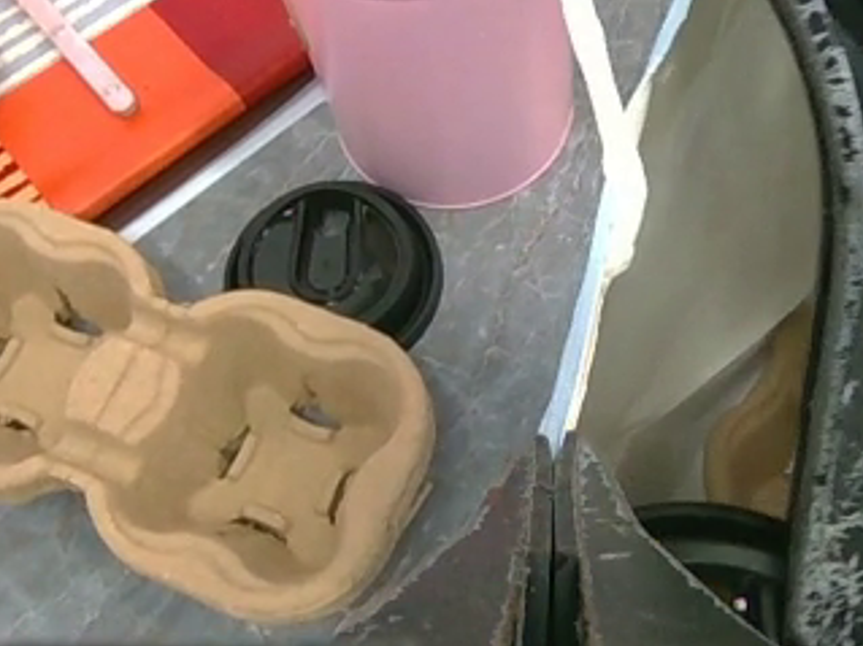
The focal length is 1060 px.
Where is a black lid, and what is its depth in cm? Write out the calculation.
Pixel: (344, 247)
Edges: (253, 221), (440, 284)
Size in pixels = sqrt((440 - 253)**2 + (284 - 221)**2) = 197 px
True size ~ 8.1 cm
Distance from the camera = focal length * true size / size in pixels = 1060 * 8.1 / 197 = 43.6 cm
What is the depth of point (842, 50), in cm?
14.7
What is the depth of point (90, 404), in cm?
36.0
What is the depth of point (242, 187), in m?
0.459
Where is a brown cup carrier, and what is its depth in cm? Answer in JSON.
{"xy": [242, 436], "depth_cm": 39.8}
